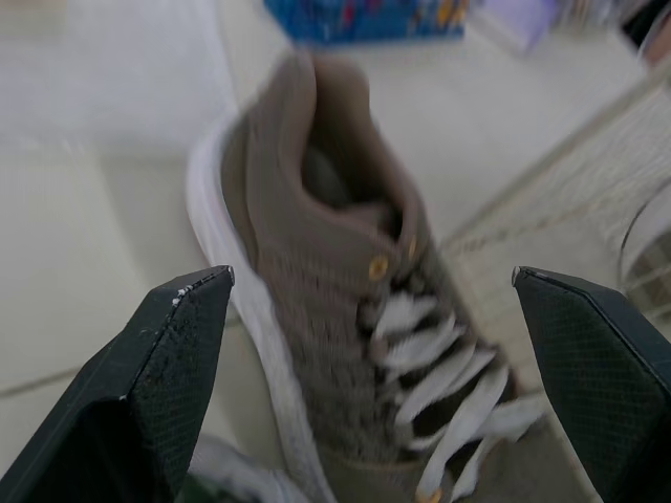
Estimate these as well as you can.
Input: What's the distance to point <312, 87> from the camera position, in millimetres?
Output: 162 millimetres.
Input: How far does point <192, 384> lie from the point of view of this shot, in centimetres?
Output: 7.6 centimetres.
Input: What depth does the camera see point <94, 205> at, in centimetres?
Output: 21.1 centimetres.
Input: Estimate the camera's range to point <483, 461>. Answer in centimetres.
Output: 15.0 centimetres.
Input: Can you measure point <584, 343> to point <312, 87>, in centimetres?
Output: 13.1 centimetres.
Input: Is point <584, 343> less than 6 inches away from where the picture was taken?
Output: Yes.
